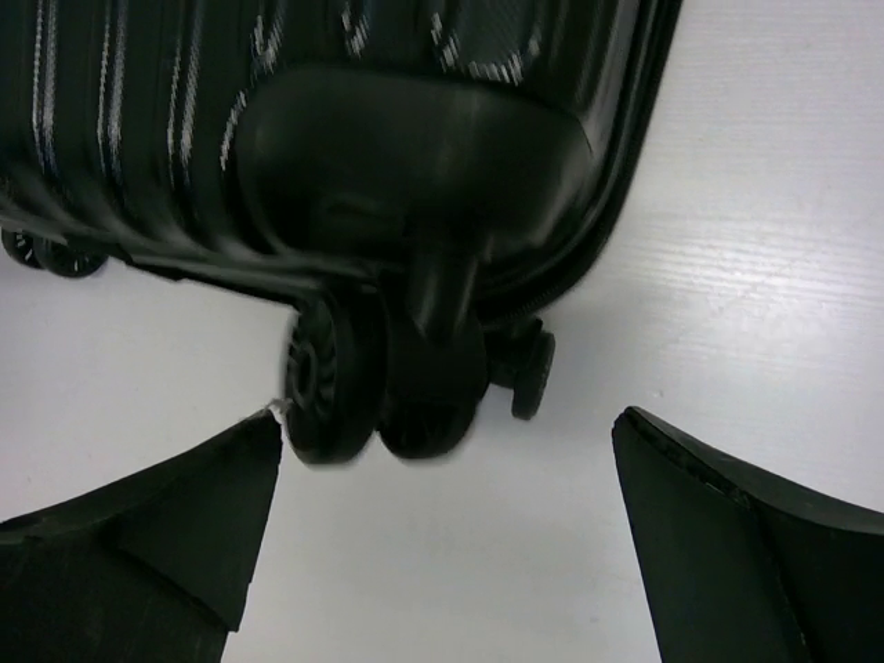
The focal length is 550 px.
If the twin caster wheel at (x=32, y=252) were knocked directly away from the luggage at (x=361, y=192), would it slide toward the left or right edge of the picture?
a) left
b) right

a

Moving at the same steady speed straight from the camera, which could the gripper reach first, the black caster wheel at (x=346, y=325) or the twin caster wheel at (x=32, y=252)?
a) the black caster wheel
b) the twin caster wheel

a

Sliding the black caster wheel at (x=346, y=325) toward the twin caster wheel at (x=32, y=252)? Push it right or left, as the camera sees it?
a) left
b) right

a

Treating the image as a 2D array with row 0 at the bottom, is the luggage at (x=361, y=192) in a lower-numbered row than the black caster wheel at (x=346, y=325)?
a) yes
b) no

b

If the photo is cropped starting at the upper edge, would the luggage at (x=361, y=192) be removed before the black caster wheel at (x=346, y=325)?
a) no
b) yes

b

